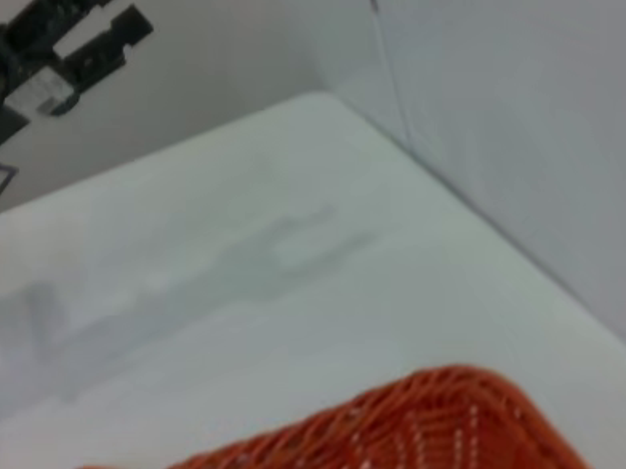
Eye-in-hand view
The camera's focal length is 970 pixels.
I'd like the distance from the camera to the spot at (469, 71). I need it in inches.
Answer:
about 21.9 in
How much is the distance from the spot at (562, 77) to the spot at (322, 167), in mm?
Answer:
about 333 mm
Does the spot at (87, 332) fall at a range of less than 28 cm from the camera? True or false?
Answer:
false
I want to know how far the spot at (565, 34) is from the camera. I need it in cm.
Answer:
about 43.8 cm
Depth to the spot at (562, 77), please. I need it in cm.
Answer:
about 45.7 cm
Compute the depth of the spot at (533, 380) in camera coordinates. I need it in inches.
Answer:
about 20.2 in
